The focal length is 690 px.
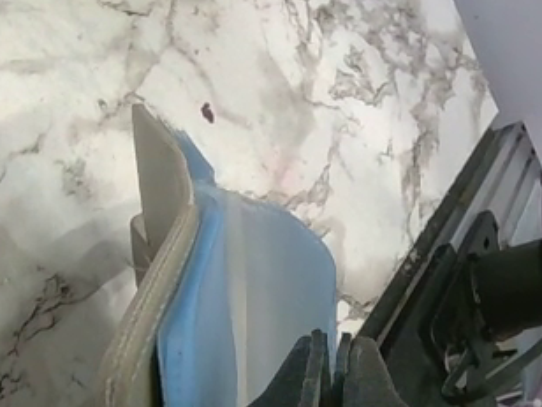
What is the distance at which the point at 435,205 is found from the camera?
51.0 centimetres

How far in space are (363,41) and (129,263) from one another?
28.9cm

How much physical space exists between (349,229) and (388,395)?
0.30 meters

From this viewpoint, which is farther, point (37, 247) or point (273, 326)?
point (37, 247)

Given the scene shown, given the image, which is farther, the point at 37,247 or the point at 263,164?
the point at 263,164

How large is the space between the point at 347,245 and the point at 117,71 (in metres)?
0.16

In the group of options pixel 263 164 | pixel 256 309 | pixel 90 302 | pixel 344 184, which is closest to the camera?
pixel 256 309

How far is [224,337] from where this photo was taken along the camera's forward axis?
136 mm

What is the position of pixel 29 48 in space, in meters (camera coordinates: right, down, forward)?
(-0.083, -0.053, 0.261)

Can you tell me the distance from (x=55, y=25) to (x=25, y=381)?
0.432ft

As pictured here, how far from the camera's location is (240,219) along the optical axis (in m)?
0.15

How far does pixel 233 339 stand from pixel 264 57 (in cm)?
26.4

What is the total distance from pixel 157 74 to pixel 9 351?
0.14 m

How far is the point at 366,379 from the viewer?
111mm

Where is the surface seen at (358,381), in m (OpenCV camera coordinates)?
(0.014, 0.029, 0.110)

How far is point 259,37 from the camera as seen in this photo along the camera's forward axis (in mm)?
384

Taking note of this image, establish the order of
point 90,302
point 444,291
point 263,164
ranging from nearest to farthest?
1. point 90,302
2. point 263,164
3. point 444,291

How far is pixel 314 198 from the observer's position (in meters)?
0.38

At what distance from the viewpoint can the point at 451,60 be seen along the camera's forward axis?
2.089ft

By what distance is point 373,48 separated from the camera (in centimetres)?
50.1

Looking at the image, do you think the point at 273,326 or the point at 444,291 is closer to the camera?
the point at 273,326

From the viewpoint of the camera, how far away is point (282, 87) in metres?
0.39

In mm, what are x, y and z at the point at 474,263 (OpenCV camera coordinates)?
(150, 44, 493)
